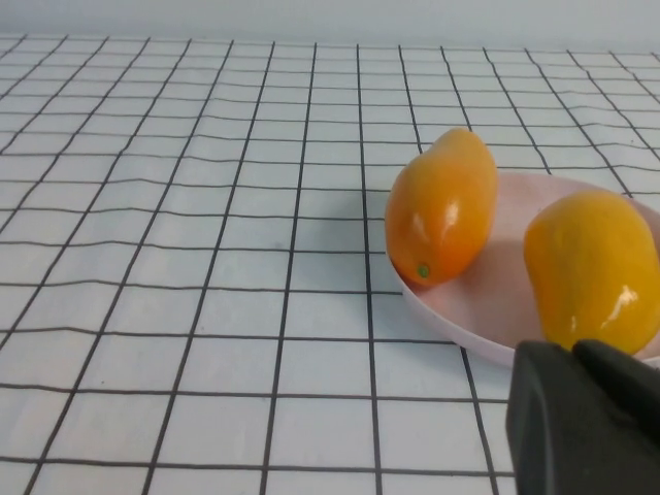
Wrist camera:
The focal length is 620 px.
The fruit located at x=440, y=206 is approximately 6 cm in width.
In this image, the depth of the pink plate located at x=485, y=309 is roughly 35 cm.
